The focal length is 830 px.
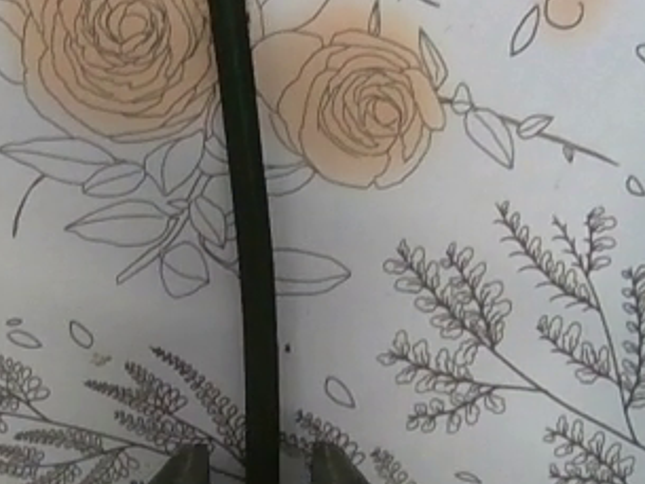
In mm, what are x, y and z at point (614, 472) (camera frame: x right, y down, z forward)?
(55, 43, 155)

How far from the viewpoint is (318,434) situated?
0.150 metres

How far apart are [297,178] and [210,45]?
0.088 feet

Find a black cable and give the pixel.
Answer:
(246, 157)

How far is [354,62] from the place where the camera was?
0.148m

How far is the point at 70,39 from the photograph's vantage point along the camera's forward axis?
0.144 m

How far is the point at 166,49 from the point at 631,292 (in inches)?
3.66

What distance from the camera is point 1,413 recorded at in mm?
144

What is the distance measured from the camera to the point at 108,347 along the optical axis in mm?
146

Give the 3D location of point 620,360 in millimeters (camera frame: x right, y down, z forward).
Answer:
(55, 22, 154)

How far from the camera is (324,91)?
14.8 cm

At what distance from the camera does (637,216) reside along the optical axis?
0.154m

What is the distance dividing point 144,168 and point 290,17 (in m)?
0.035

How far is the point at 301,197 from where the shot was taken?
0.148m

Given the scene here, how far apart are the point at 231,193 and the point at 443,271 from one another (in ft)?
0.131
